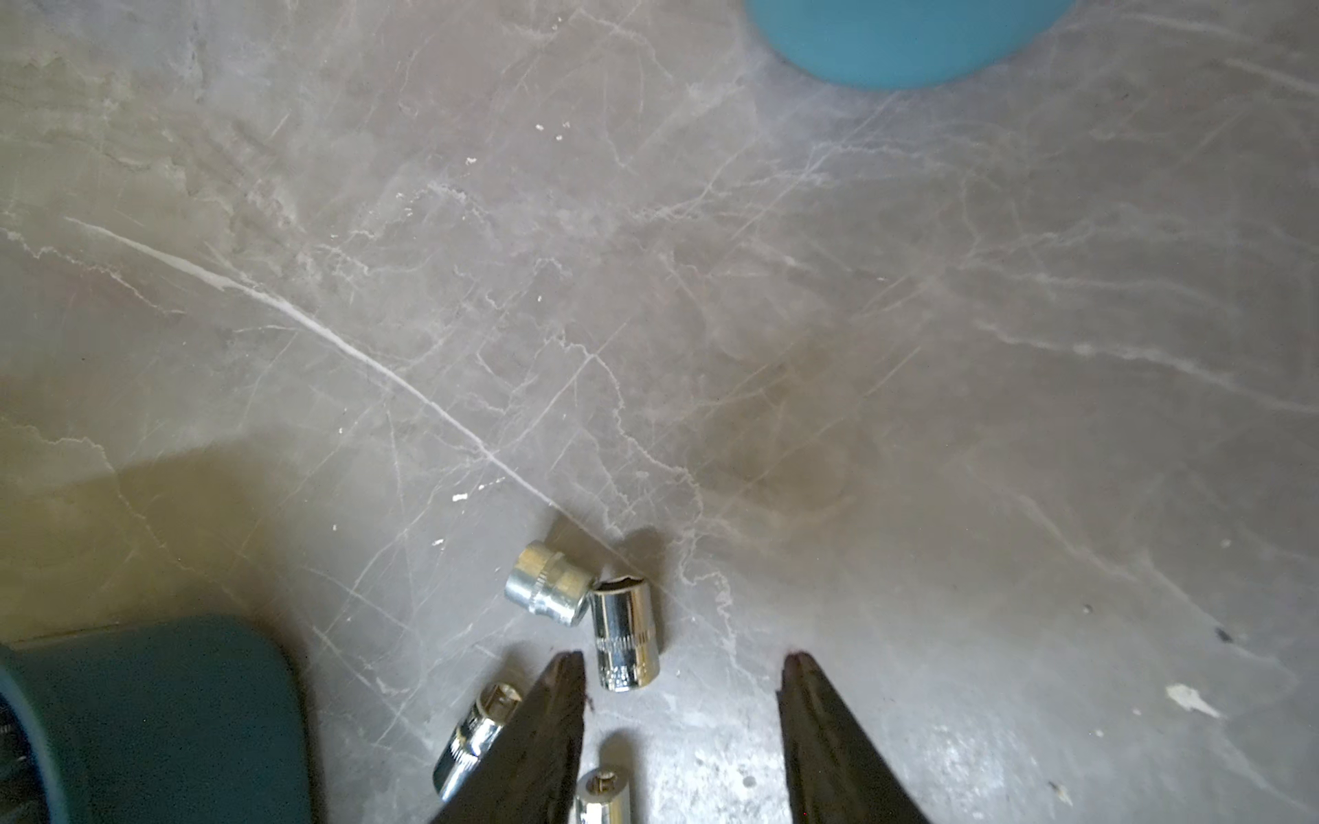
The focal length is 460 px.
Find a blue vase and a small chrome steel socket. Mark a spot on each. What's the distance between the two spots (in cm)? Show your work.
Blue vase: at (872, 44), depth ≈ 11.6 cm
Small chrome steel socket: at (620, 596), depth ≈ 13.2 cm
Difference in the image plane ≈ 14.9 cm
Depth difference = 13.2 - 11.6 = 1.6 cm
Straight-line distance = sqrt(difference in the image plane^2 + depth difference^2) = sqrt(14.9^2 + 1.6^2) = 15.0 cm
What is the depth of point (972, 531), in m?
0.123
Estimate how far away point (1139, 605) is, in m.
0.113
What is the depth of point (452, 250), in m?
0.172
